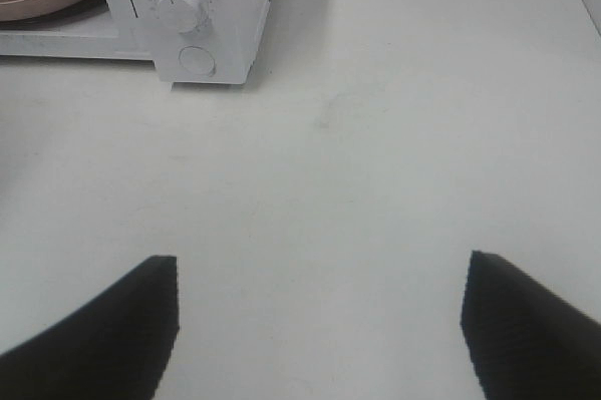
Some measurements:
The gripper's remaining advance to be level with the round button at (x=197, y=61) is 41.4 centimeters.
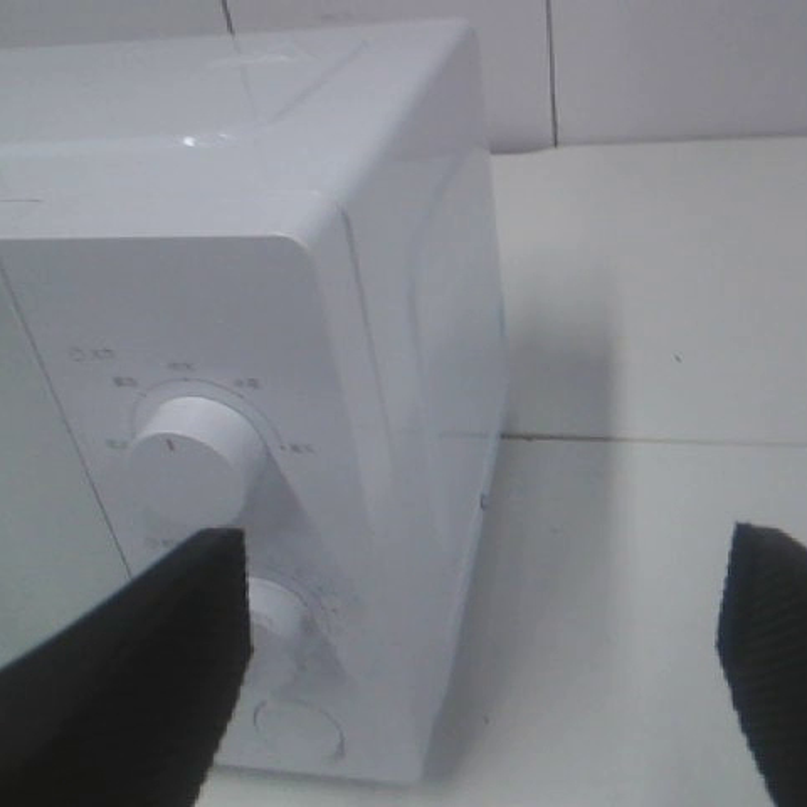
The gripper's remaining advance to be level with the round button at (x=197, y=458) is 12.0 centimeters.
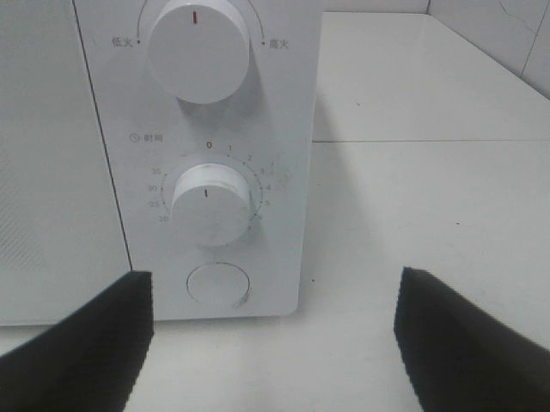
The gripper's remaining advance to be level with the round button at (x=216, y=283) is 11.2 centimeters.
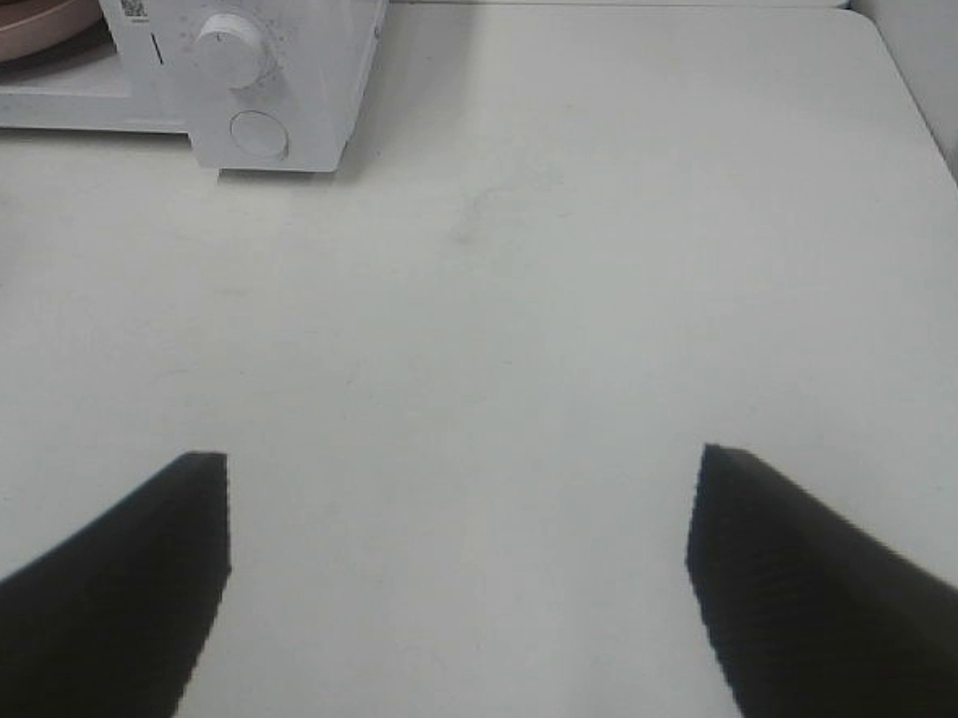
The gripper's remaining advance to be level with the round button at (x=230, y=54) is 36.8 centimeters.
